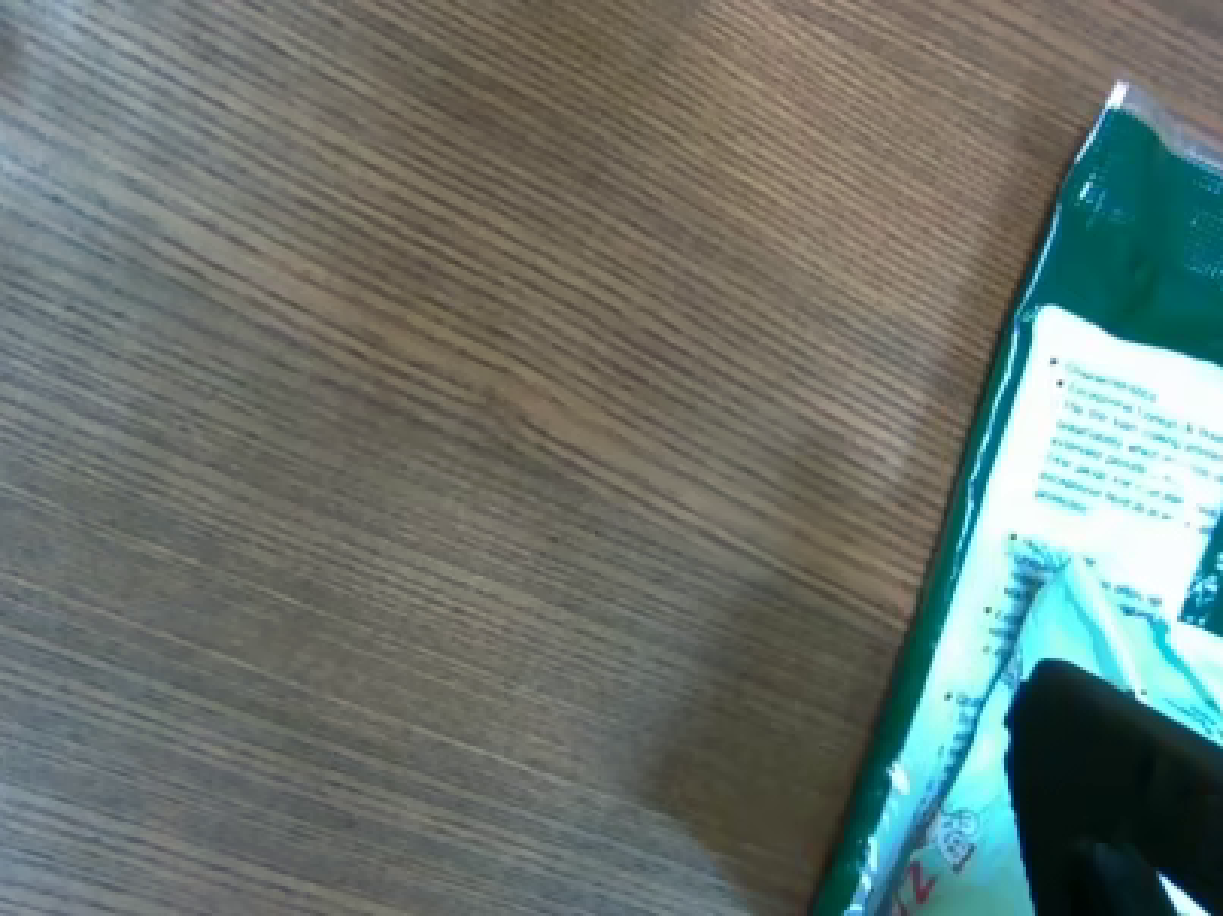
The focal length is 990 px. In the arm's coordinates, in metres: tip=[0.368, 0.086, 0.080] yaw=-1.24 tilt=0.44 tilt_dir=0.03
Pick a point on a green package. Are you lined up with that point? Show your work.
Green package: pixel (1221, 447)
Going straight down, the gripper lands at: (433, 529)
Gap right in the image ≈ 0.163 m
Gap up in the image ≈ 0.015 m
Image right, in the arm's axes = (cos(yaw), sin(yaw)) = (cos(-1.24), sin(-1.24)) = (0.325, -0.946)
Image up, in the arm's axes = (-sin(yaw), cos(yaw)) = (0.946, 0.325)
Move = gap right × image right + gap up × image up = 0.163 × (0.325, -0.946) + 0.015 × (0.946, 0.325) = (0.067, -0.149) m
New position = tip + move = (0.368, 0.086) + (0.067, -0.149) = (0.435, -0.063) m
Length of the move = √(0.067² + (-0.149)²) = 0.163 m
Lined up (within 0.02 m)? 0.163 ≥ 0.02, so no
